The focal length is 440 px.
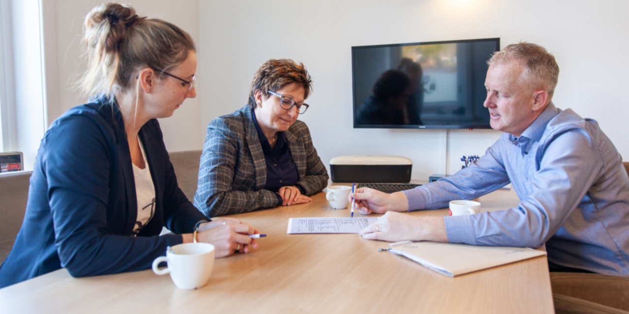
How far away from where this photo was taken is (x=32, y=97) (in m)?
2.19

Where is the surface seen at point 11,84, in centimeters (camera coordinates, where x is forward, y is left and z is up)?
(218, 147, 35)

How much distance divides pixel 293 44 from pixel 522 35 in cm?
151

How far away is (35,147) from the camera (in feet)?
7.28

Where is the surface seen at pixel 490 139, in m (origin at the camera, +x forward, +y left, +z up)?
(2.68, -1.10, 0.11)

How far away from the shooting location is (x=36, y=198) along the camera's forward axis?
1030 mm

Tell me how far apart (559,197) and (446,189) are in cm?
51

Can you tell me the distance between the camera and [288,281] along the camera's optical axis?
33.1 inches

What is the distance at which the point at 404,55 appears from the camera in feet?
9.06

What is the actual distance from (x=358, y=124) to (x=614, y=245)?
1.85m

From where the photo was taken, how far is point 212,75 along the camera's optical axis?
11.1 ft

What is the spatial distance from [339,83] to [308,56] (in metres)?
0.30

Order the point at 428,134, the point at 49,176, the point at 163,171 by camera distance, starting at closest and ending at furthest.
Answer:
the point at 49,176, the point at 163,171, the point at 428,134

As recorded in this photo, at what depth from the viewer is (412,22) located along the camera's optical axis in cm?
279

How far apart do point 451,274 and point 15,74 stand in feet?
7.47

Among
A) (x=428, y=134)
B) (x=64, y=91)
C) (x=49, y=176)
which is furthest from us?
(x=428, y=134)

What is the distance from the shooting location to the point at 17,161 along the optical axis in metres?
2.13

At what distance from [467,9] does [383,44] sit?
22.0 inches

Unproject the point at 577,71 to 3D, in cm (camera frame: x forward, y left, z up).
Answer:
(247, -154, 50)

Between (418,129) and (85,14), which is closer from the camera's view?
(85,14)

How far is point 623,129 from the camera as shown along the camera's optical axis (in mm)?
2414

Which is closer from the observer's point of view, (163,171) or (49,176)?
(49,176)

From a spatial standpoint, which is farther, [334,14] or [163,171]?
[334,14]
